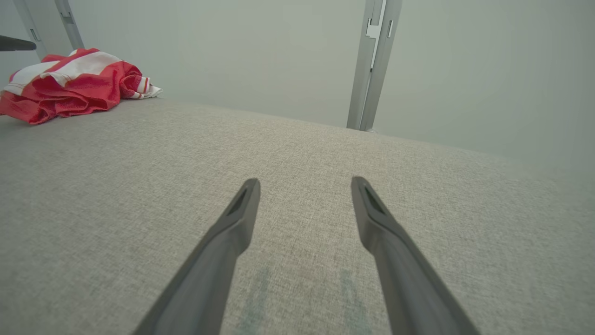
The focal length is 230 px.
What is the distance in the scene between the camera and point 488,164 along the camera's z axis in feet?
0.87

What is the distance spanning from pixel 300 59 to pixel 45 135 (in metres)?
0.52

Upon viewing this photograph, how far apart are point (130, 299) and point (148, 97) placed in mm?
421

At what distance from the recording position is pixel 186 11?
2.030 ft

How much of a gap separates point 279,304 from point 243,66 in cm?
65.6

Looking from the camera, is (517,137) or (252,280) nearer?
(252,280)

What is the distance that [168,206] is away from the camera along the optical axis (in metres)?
0.17

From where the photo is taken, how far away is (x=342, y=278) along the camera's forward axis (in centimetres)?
13.3

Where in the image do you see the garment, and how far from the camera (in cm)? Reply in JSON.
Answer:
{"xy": [69, 84], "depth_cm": 32.2}

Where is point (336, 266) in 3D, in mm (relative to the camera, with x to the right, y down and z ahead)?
(24, 61, 139)

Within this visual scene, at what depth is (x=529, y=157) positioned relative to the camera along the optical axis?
53.7 cm

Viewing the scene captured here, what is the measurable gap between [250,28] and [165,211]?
0.58 metres

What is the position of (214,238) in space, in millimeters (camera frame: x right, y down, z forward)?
(-27, 24, 75)

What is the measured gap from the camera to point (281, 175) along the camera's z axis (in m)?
0.21

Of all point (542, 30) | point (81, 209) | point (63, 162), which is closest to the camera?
point (81, 209)

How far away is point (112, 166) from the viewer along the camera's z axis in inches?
8.45

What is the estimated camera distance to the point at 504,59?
464 millimetres

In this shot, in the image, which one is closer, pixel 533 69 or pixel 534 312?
pixel 534 312
